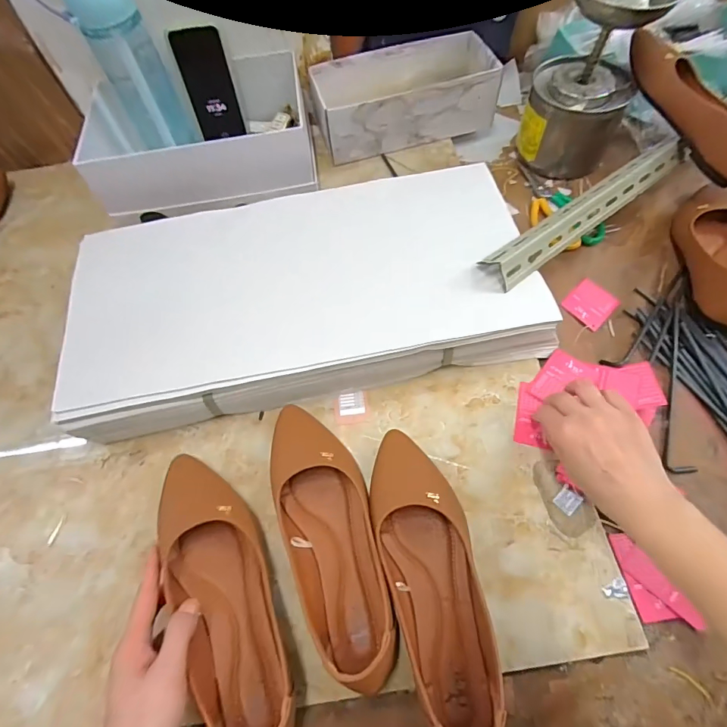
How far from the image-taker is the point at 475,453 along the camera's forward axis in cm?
45.1

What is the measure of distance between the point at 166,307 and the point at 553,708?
0.580 metres

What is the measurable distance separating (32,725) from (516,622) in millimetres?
429

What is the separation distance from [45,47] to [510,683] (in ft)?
3.108

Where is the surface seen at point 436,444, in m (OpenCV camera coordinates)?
(0.079, 0.088, 0.456)

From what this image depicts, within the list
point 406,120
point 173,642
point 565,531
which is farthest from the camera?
point 406,120

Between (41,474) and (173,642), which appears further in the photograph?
(41,474)

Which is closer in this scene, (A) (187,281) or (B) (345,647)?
(B) (345,647)

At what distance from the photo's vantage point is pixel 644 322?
0.525 metres

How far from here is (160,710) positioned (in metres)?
0.290

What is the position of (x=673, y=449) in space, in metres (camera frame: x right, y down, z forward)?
(0.331, 0.092, 0.451)

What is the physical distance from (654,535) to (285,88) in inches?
29.99

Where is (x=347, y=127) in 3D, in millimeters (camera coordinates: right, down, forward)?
(-23, -353, 633)

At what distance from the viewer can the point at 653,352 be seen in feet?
1.647

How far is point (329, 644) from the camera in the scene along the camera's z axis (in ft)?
1.196

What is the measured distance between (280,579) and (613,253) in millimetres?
596

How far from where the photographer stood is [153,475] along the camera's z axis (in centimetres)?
45.3

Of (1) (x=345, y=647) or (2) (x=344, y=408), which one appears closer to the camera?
(1) (x=345, y=647)

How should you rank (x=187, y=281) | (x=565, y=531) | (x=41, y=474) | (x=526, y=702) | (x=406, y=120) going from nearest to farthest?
1. (x=526, y=702)
2. (x=565, y=531)
3. (x=41, y=474)
4. (x=187, y=281)
5. (x=406, y=120)

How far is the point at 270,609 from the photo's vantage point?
39.1 cm

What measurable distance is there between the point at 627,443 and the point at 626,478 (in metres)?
0.029

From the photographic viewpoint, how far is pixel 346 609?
38.1 centimetres

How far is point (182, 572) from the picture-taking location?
386 millimetres
